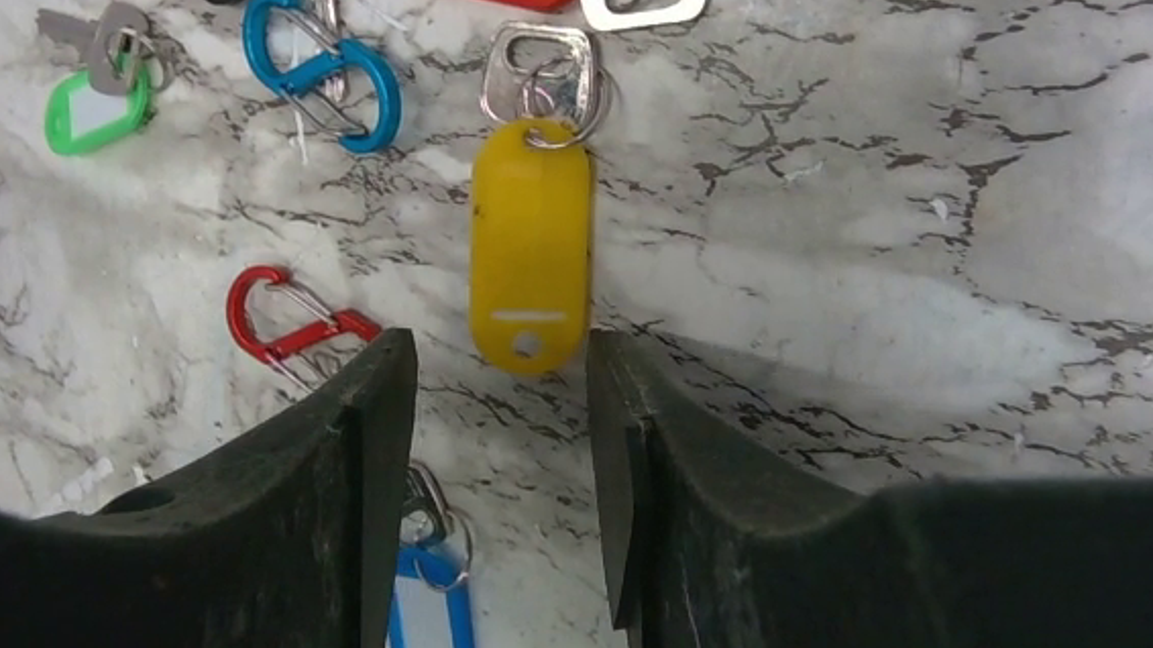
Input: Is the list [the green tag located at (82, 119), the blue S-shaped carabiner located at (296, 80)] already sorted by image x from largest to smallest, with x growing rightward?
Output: No.
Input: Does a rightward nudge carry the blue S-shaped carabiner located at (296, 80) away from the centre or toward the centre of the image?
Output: Toward the centre.
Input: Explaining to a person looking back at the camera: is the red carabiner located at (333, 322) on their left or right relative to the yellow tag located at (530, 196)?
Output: Right.
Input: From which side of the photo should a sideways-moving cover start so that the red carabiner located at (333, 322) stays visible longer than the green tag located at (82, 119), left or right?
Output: Left.
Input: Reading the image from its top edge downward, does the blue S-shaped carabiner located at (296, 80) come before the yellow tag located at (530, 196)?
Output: Yes.
